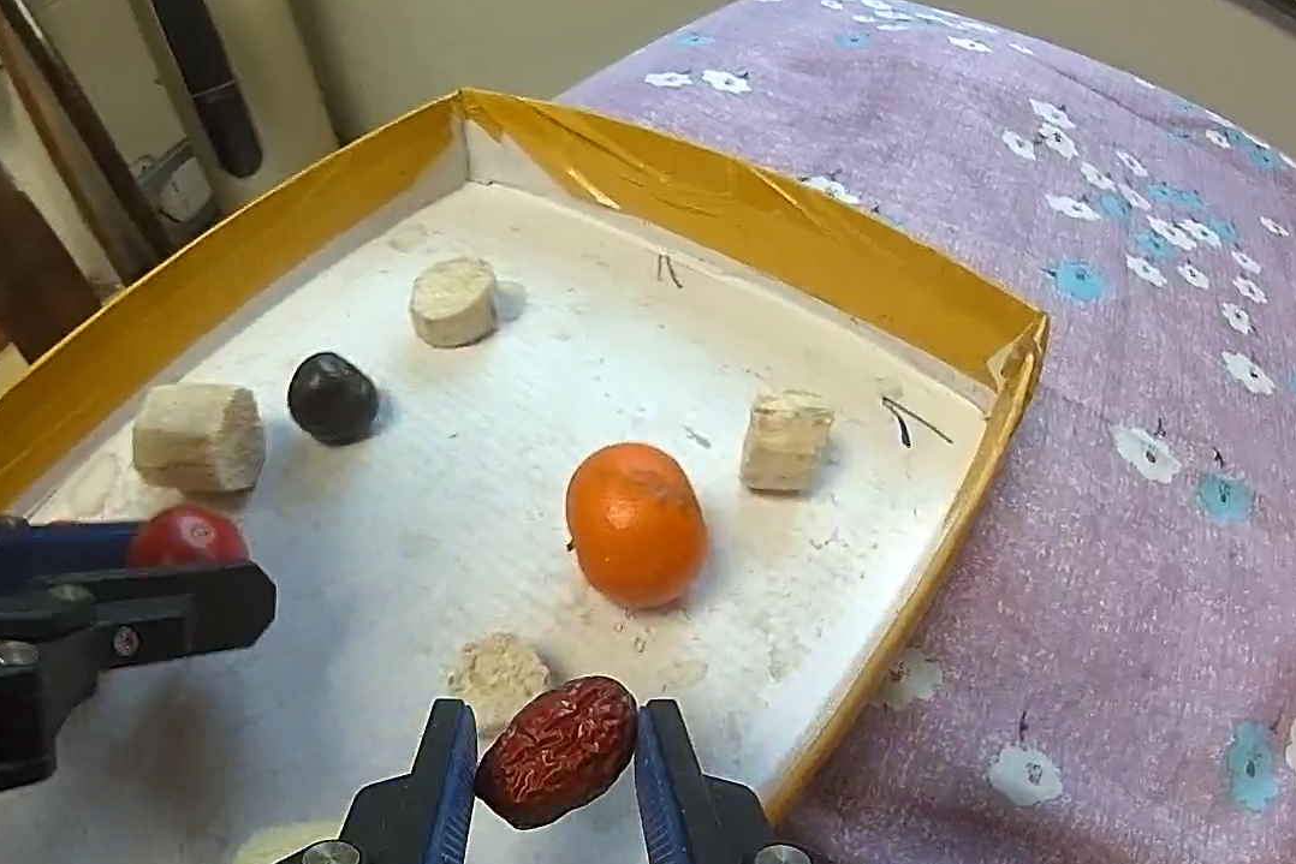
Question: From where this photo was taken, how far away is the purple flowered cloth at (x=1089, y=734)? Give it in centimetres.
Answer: The purple flowered cloth at (x=1089, y=734) has a depth from the camera of 13 centimetres.

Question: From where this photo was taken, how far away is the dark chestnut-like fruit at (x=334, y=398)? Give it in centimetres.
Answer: The dark chestnut-like fruit at (x=334, y=398) has a depth from the camera of 19 centimetres.

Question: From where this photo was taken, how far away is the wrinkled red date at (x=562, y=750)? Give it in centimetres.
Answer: The wrinkled red date at (x=562, y=750) has a depth from the camera of 11 centimetres.

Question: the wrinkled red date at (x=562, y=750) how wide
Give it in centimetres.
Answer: For the wrinkled red date at (x=562, y=750), the width is 2 centimetres.

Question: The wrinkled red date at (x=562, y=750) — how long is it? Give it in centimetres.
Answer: In the real world, the longest dimension of the wrinkled red date at (x=562, y=750) is about 3 centimetres.

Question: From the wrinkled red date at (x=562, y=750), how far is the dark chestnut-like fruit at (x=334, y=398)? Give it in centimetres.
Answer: The actual distance between the wrinkled red date at (x=562, y=750) and the dark chestnut-like fruit at (x=334, y=398) is close to 12 centimetres.

